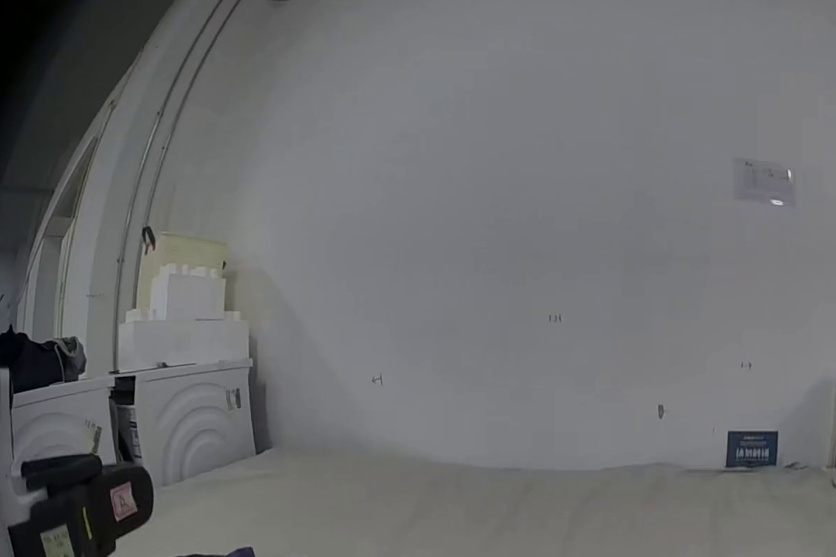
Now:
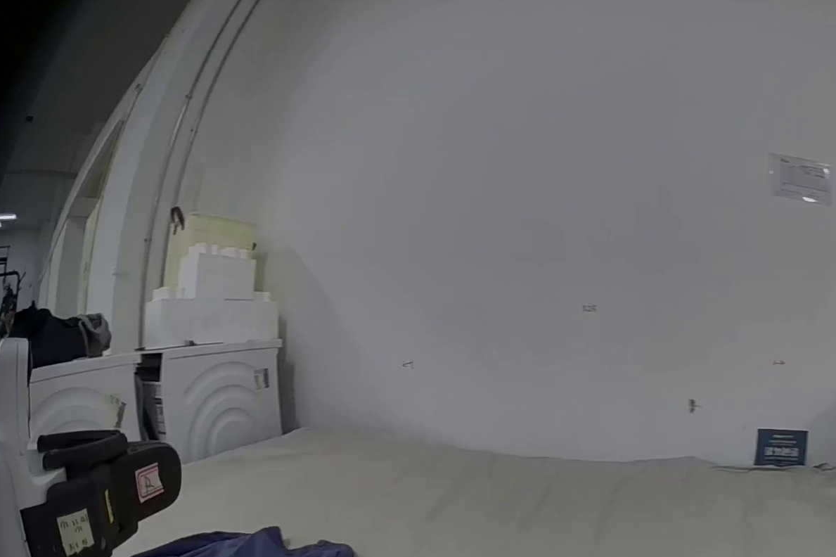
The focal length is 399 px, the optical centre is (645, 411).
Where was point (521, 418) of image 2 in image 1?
[490, 430]
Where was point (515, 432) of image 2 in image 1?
[485, 444]
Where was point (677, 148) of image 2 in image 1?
[639, 155]
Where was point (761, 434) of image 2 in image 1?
[731, 436]
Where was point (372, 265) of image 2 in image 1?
[339, 280]
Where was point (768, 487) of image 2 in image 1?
[739, 489]
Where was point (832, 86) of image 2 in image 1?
[794, 88]
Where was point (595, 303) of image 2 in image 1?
[560, 312]
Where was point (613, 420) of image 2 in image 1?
[582, 429]
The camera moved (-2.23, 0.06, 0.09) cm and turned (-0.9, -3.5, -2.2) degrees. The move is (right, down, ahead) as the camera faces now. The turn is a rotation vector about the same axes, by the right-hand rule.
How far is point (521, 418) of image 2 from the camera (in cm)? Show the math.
In image 1: (490, 430)
Lens distortion: small
Corrected for the turn = (490, 430) rotated by (0.9, 3.5, 2.2) degrees = (517, 418)
Shift in x = 517 − 521 = -4 px, too small to triangulate
Depth by eye ≈ 125.6 cm
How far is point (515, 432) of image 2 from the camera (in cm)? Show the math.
In image 1: (485, 444)
Lens distortion: small
Corrected for the turn = (485, 444) rotated by (0.9, 3.5, 2.2) degrees = (512, 431)
Shift in x = 512 − 515 = -3 px, too small to triangulate
Depth by eye ≈ 126.2 cm
